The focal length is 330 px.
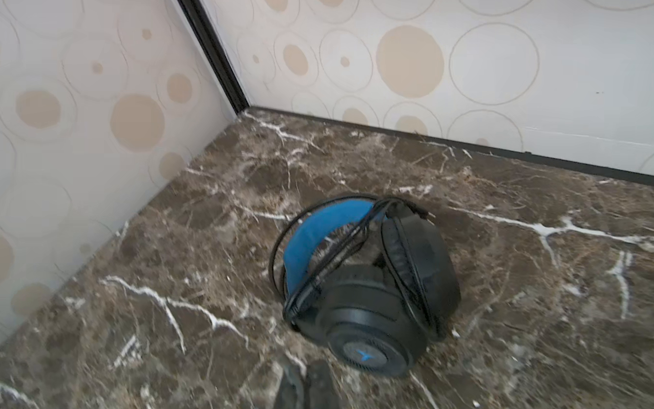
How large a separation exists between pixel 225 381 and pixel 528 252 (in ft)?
1.152

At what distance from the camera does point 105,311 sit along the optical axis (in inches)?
18.63

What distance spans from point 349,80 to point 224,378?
1.512 feet

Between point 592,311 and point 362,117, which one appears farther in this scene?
point 362,117

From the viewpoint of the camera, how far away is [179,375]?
0.381 m

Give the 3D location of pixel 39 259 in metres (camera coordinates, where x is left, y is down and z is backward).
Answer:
(0.511, 0.091, -0.554)

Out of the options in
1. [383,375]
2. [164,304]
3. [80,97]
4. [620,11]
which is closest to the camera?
[383,375]

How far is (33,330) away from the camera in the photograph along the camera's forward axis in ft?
1.604

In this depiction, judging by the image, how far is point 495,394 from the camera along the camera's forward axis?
0.970 feet

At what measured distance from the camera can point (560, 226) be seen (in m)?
0.374

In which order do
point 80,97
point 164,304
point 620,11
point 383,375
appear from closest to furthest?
point 383,375, point 620,11, point 164,304, point 80,97

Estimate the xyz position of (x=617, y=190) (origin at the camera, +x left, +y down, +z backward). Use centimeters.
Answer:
(-31.8, -1.6, -38.2)

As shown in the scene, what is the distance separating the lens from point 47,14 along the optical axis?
0.476m

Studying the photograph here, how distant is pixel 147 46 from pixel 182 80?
0.091 m

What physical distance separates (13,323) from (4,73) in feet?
1.299

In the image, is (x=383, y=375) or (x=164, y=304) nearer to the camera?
(x=383, y=375)

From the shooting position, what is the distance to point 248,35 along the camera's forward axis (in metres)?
0.630

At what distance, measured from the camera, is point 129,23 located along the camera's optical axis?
572 millimetres

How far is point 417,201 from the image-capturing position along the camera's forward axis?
447 mm

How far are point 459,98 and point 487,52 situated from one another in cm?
7.4

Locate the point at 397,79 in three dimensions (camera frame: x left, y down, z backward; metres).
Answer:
(-0.109, -0.184, -0.514)

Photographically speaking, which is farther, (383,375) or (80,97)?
(80,97)

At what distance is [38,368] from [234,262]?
0.994 feet
